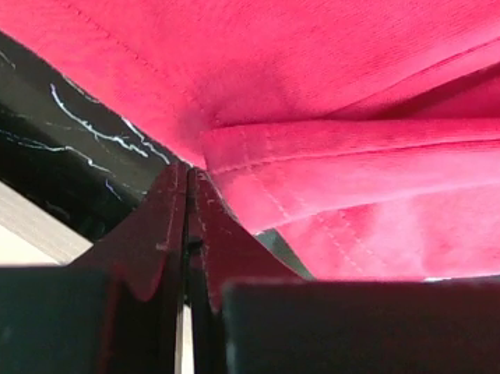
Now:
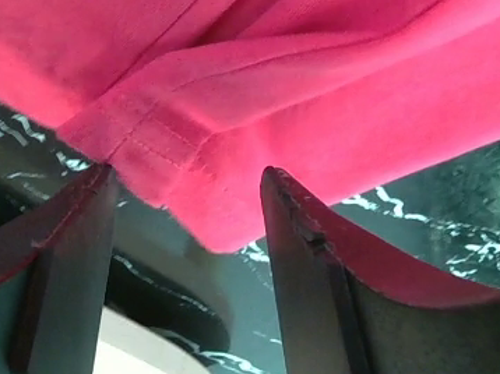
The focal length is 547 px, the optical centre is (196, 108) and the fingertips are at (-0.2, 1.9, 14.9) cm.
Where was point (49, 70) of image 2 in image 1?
[209, 112]
